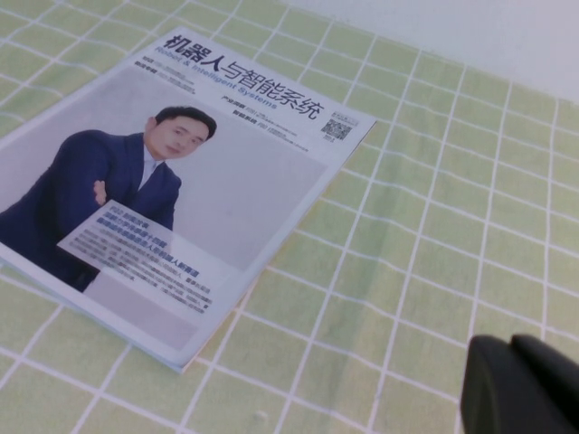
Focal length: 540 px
**Question:** How much further away from here is the spot at pixel column 544, row 114 than the spot at pixel column 295, row 129 in inches?
**Answer:** 3.0 inches

**Question:** Report the depth value at the spot at pixel column 89, row 385. (Unit: inches)
**Answer:** 11.7 inches

**Question:** Checking: how far is the spot at pixel column 419, row 287 from my camera right now in inches?
**Answer:** 14.8 inches

**Question:** Which one is more distant from the lens: the spot at pixel column 327, row 196 or the spot at pixel column 218, row 322?
**Answer:** the spot at pixel column 327, row 196

**Question:** So is the spot at pixel column 164, row 44 further from the camera than 40 inches, would you say? True or false?
**Answer:** false

